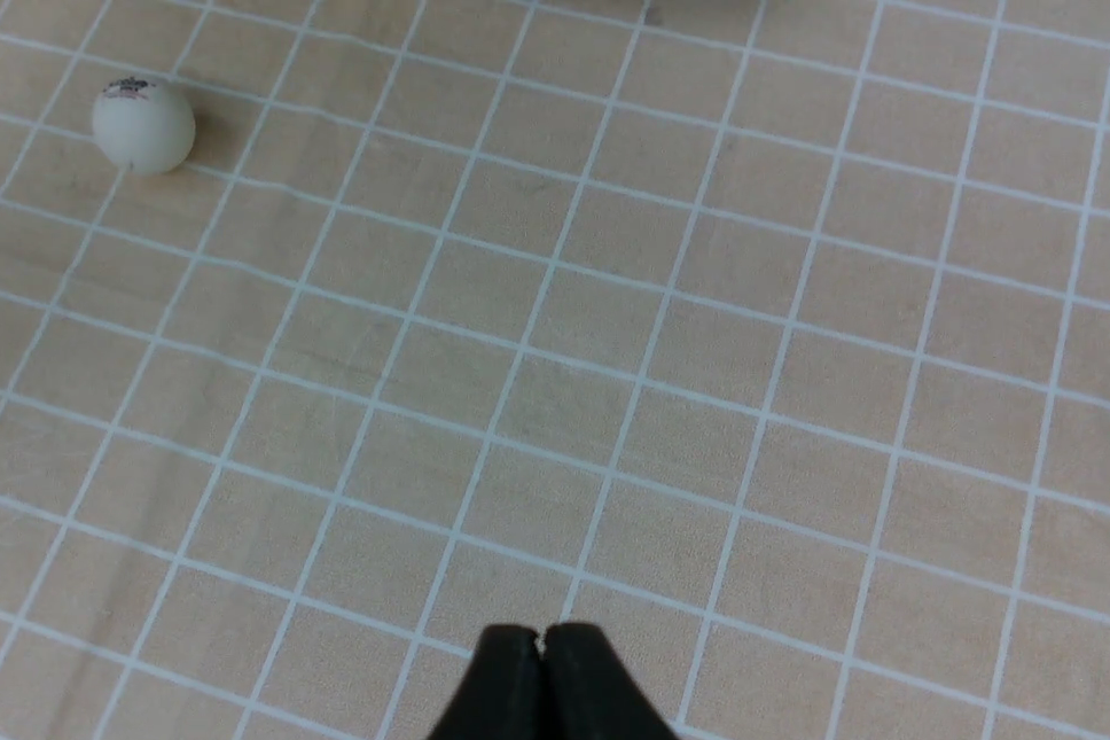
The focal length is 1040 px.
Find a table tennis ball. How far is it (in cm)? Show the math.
Position in the image: (143, 124)
Opposite edges: (92, 125), (194, 125)
Apparent span = 194 - 92 = 102 px
Real span ~ 3.9 cm
Distance = focal length * real span / apparent span = 1040 * 3.9 / 102 = 39.8 cm
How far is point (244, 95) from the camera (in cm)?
45.7
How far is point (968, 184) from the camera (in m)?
0.415
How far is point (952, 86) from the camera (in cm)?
43.0
